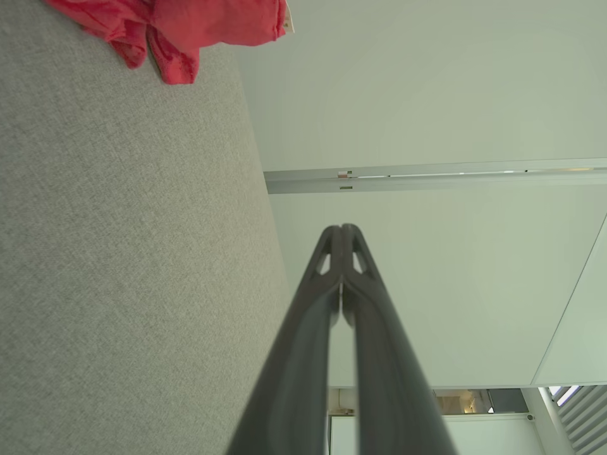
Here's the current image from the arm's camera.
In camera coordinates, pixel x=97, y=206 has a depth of 186 millimeters.
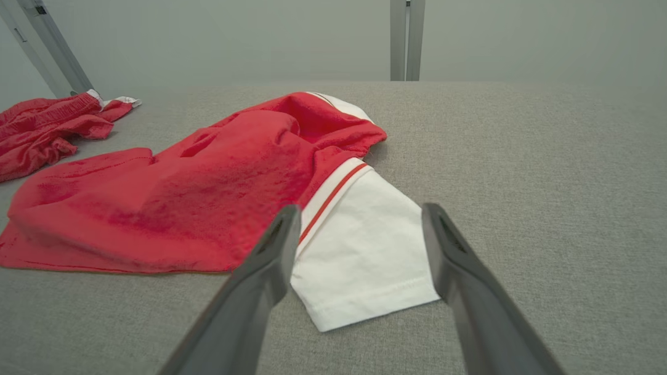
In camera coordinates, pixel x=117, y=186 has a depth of 283 millimeters.
